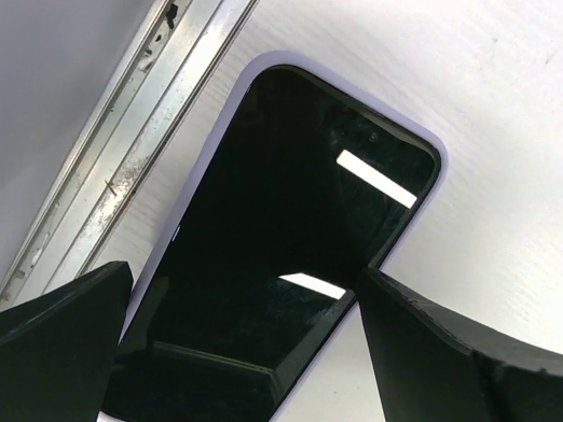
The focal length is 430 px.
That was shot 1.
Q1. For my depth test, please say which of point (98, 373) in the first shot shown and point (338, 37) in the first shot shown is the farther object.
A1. Point (338, 37) in the first shot shown is further.

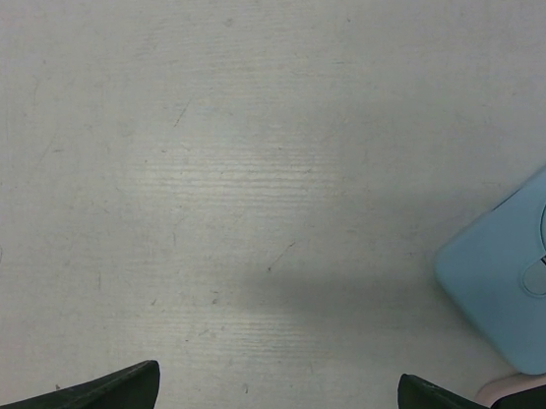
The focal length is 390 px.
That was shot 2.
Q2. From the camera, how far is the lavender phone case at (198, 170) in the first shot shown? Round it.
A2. Estimated at 13 centimetres.

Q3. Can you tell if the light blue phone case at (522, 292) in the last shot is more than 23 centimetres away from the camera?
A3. No.

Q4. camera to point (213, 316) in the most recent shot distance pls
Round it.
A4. Approximately 22 centimetres.

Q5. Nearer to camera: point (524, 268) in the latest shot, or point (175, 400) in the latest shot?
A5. Pretty sure it's point (524, 268) in the latest shot.

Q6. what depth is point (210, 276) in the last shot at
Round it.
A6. 21 centimetres from the camera.

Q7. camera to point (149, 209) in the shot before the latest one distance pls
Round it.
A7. Approximately 16 centimetres.

